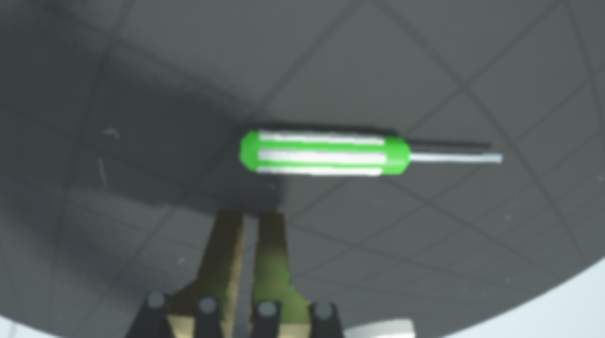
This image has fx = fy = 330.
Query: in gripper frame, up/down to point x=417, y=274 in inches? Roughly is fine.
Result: 3 down
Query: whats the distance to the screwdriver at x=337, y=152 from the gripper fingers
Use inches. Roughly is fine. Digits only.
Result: 2
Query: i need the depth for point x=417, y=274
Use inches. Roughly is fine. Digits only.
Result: 8
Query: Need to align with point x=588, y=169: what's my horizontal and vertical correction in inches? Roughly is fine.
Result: 7 to the right and 1 up
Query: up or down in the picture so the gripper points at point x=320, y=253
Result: down
